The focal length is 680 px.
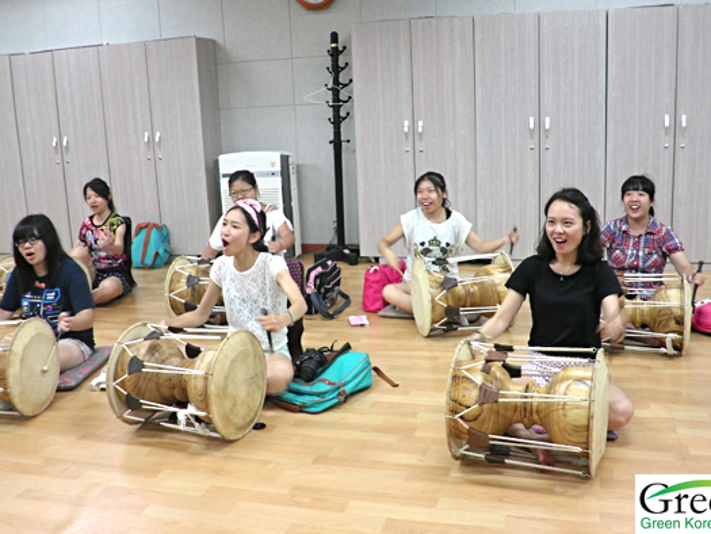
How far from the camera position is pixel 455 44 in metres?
6.51

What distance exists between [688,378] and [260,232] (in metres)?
2.38

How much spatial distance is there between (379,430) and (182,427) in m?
0.88

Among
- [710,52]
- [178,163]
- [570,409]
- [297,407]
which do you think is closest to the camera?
[570,409]

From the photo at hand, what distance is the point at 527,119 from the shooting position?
255 inches

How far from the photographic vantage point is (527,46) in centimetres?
634

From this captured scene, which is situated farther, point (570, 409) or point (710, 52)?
point (710, 52)

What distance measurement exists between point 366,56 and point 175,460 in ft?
16.1

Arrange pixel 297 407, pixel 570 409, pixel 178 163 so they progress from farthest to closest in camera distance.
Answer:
pixel 178 163 → pixel 297 407 → pixel 570 409

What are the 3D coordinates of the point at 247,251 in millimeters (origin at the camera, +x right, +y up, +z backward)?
(-541, 78, -3418)

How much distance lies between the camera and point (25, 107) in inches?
310

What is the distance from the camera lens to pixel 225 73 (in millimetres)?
7697

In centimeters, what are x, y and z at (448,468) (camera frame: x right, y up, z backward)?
(38, -81, -271)

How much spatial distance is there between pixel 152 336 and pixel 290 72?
4999mm

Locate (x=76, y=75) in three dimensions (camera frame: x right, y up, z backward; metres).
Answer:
(-3.09, 2.12, -7.62)

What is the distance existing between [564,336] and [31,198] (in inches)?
278

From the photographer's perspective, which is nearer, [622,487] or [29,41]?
[622,487]

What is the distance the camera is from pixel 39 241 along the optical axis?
367cm

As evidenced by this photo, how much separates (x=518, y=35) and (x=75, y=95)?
485 cm

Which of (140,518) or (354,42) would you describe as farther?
(354,42)

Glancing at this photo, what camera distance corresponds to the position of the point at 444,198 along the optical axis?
15.8 ft

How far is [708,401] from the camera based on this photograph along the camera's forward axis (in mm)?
3249

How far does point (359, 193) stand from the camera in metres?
6.98
